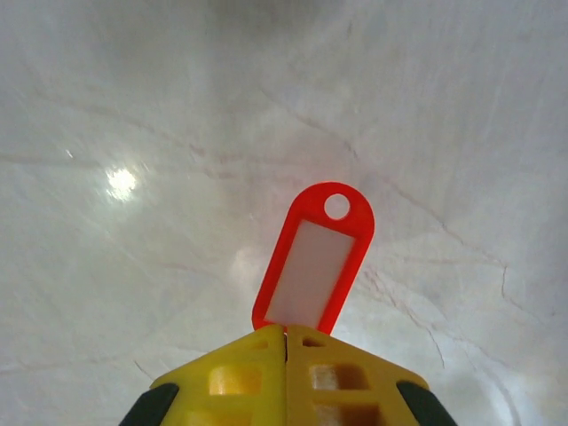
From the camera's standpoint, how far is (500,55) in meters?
0.08

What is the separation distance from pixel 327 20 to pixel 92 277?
9.8 centimetres

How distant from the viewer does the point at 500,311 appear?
135 millimetres

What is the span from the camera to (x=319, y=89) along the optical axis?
3.32 inches

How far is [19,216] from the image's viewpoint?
0.311 feet

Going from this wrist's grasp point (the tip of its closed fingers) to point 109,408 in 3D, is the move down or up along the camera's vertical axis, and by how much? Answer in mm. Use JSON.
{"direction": "down", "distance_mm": 47}

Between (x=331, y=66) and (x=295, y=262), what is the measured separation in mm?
54

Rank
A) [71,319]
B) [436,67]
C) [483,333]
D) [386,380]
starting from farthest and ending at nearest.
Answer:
[483,333], [71,319], [436,67], [386,380]

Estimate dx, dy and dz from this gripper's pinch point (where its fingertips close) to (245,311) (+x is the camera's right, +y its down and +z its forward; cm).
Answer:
(-1.4, -0.1, 2.9)

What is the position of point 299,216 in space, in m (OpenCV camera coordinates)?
(0.006, 0.001, 0.099)

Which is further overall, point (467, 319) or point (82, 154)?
point (467, 319)

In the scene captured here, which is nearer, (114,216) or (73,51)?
(73,51)

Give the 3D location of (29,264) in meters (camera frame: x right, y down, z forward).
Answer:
(-0.075, 0.015, 0.103)

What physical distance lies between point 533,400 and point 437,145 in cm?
16.1

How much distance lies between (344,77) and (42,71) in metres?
0.07

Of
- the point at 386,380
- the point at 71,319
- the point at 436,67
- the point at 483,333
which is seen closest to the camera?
the point at 386,380

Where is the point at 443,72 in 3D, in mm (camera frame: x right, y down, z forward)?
(40, -35, 85)

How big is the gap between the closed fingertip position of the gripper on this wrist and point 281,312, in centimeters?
1.6

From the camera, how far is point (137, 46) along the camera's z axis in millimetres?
76

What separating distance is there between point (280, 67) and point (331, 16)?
1.5 centimetres

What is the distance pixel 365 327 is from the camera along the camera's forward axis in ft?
0.43

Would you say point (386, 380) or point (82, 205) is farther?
point (82, 205)

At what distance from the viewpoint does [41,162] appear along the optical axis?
0.09m

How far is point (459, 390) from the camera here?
0.533ft

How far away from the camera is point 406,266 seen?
11.8cm

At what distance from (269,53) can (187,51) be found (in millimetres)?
18

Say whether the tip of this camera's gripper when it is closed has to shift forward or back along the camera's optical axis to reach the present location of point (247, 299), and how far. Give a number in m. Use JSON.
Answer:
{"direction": "forward", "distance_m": 0.026}
